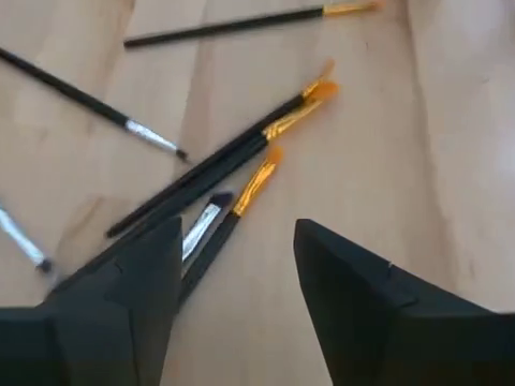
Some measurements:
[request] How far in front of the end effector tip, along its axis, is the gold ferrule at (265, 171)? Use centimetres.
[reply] 7.4 centimetres more.
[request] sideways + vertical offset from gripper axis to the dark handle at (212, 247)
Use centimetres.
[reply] Go 1.0 centimetres left and 2.3 centimetres down.
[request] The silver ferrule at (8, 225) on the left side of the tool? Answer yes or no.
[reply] Yes.
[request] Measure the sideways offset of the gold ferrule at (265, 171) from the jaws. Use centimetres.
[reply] Looks like 1.7 centimetres right.
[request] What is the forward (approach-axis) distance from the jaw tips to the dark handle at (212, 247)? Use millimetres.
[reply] Approximately 47 millimetres.
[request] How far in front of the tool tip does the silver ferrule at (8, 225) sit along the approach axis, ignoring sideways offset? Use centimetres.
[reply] Roughly 5.1 centimetres.
